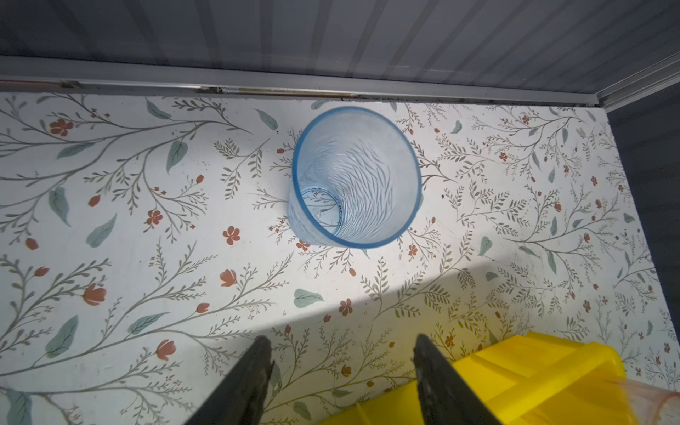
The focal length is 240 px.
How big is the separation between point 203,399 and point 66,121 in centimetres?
26.8

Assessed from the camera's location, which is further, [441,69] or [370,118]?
[441,69]

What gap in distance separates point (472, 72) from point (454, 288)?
0.315 metres

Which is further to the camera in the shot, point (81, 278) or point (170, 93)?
point (170, 93)

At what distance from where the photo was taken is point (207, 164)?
24.9cm

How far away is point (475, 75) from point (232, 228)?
0.427m

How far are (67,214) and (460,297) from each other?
422 millimetres

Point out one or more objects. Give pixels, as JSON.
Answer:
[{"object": "blue tumbler", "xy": [356, 176]}]

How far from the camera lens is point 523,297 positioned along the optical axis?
34.1cm

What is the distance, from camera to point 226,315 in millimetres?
232

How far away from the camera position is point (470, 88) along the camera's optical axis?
15.83 inches

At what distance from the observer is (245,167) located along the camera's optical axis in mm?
259

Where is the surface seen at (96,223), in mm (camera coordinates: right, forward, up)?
(-219, 214, -9)

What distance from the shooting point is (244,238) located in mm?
248

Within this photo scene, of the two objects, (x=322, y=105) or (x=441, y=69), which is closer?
(x=322, y=105)

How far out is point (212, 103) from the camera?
25.9cm

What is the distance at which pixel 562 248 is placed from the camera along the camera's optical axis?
0.382 m

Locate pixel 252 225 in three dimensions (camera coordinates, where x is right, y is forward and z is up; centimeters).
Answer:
(-9.3, 25.2, -1.3)
